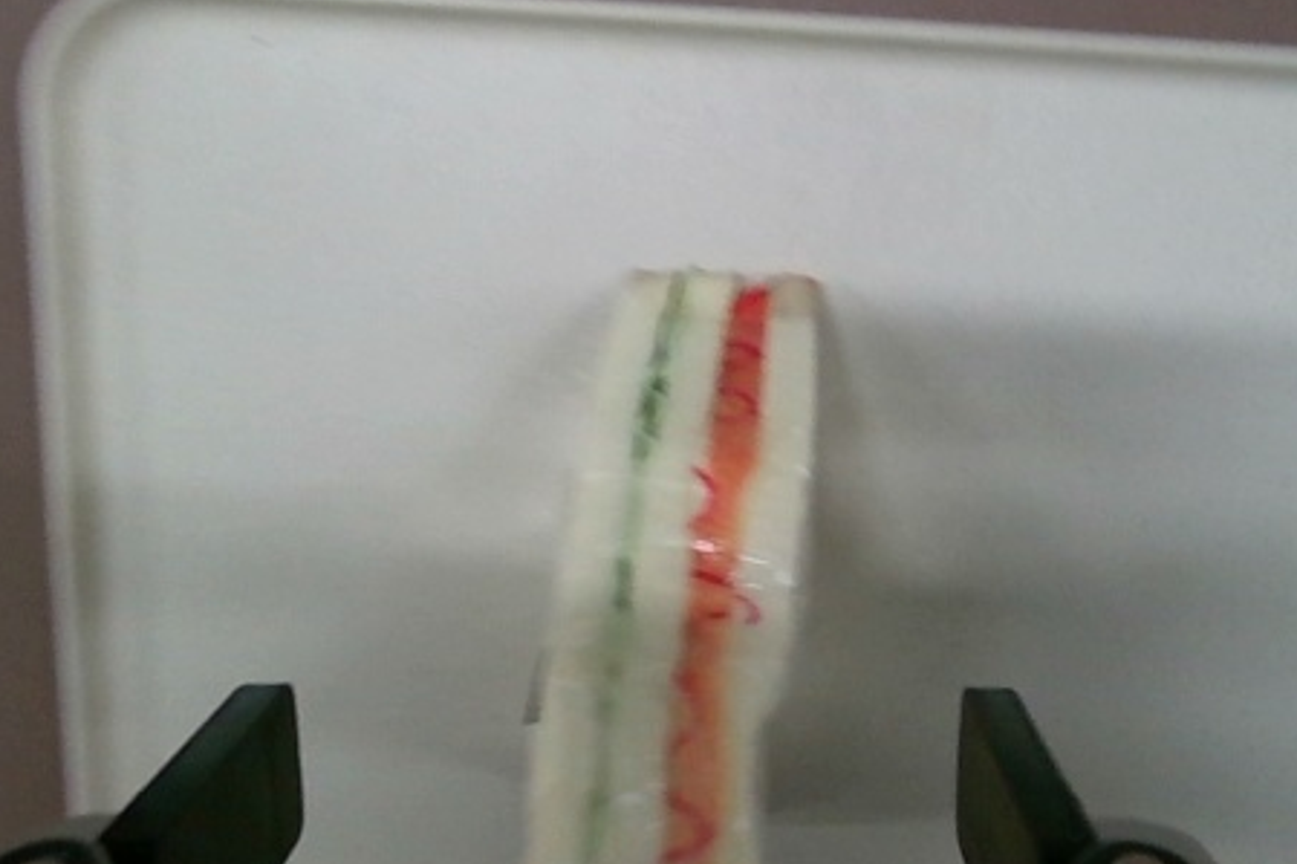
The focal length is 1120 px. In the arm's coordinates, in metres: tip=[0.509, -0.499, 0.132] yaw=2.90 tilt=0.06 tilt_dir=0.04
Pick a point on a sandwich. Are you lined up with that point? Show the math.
Sandwich: pixel (671, 590)
Where the gripper would land: (680, 537)
Offset right in the picture ≈ -0.002 m
Offset up in the picture ≈ -0.009 m
Picture right, in the arm's axes = (cos(yaw), sin(yaw)) = (cos(2.90), sin(2.90)) = (-0.971, 0.239)
Picture up, in the arm's axes = (-sin(yaw), cos(yaw)) = (-0.239, -0.971)
Move = offset right · picture right + offset up · picture up = -0.002 · (-0.971, 0.239) + (-0.009) · (-0.239, -0.971) = (0.004, 0.008) m
New position = tip + move = (0.509, -0.499) + (0.004, 0.008) = (0.513, -0.491) m
Distance to move = √(0.004² + 0.008²) = 0.009 m
Lined up (within 0.02 m)? 0.009 < 0.02, so yes
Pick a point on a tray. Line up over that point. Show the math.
Tray: pixel (1177, 388)
Where the gripper would land: (680, 537)
Offset right in the picture ≈ 0.119 m
Offset up in the picture ≈ 0.018 m
Picture right, in the arm's axes = (cos(yaw), sin(yaw)) = (cos(2.90), sin(2.90)) = (-0.971, 0.239)
Picture up, in the arm's axes = (-sin(yaw), cos(yaw)) = (-0.239, -0.971)
Move = offset right · picture right + offset up · picture up = 0.119 · (-0.971, 0.239) + 0.018 · (-0.239, -0.971) = (-0.120, 0.011) m
New position = tip + move = (0.509, -0.499) + (-0.120, 0.011) = (0.389, -0.488) m
Distance to move = √((-0.120)² + 0.011²) = 0.121 m
Lined up before the move (within 0.02 m)? 0.121 ≥ 0.02, so no
